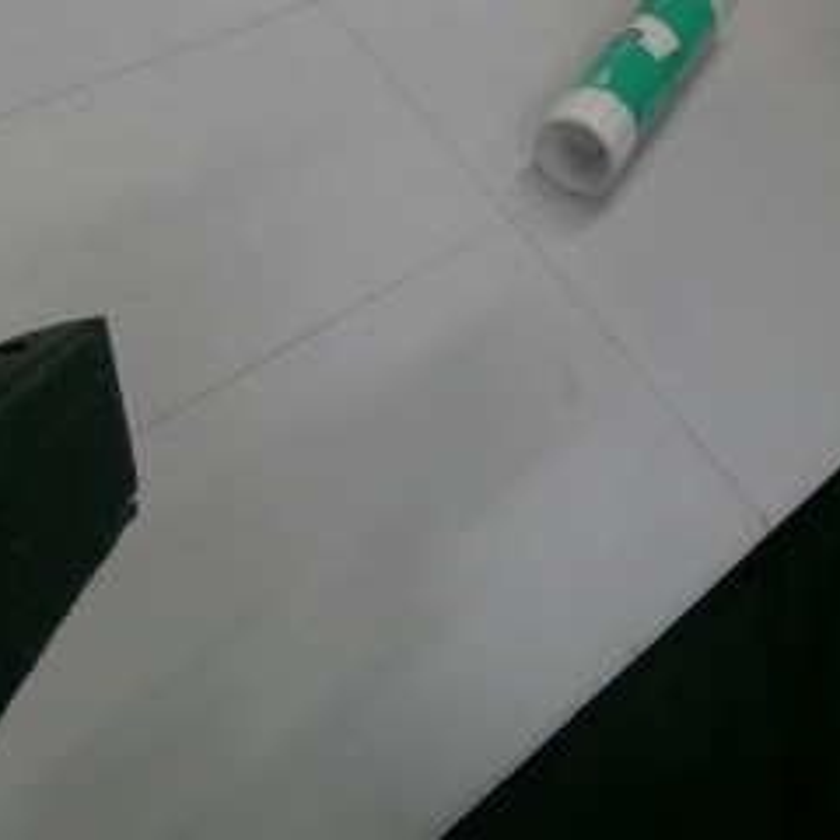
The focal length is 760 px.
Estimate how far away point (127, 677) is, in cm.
15.0
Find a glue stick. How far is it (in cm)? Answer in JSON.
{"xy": [621, 82], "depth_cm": 20.4}
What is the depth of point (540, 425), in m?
0.189
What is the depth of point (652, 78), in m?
0.210
